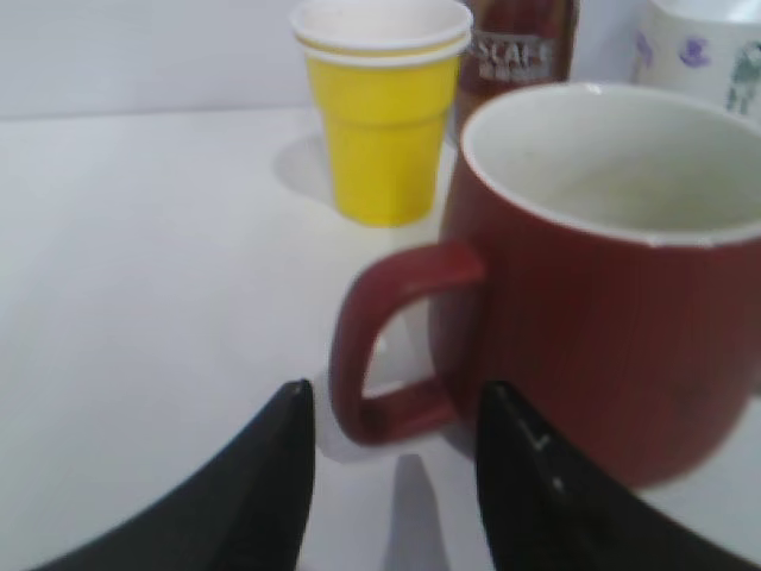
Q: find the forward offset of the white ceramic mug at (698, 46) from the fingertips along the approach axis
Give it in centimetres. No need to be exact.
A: 11
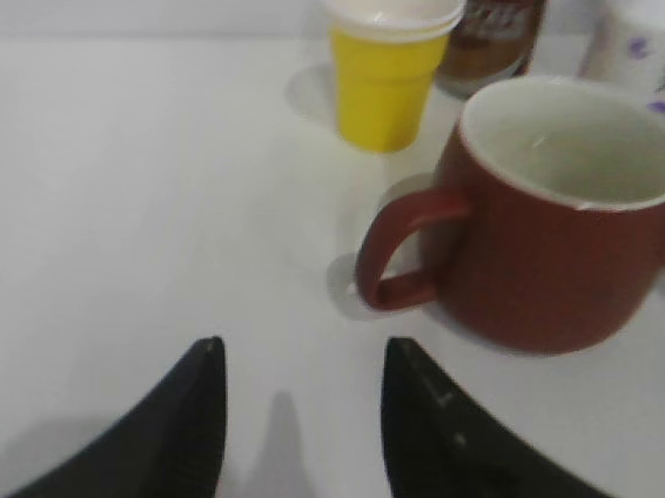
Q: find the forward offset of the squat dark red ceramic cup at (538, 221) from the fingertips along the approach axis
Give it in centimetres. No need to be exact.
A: 8
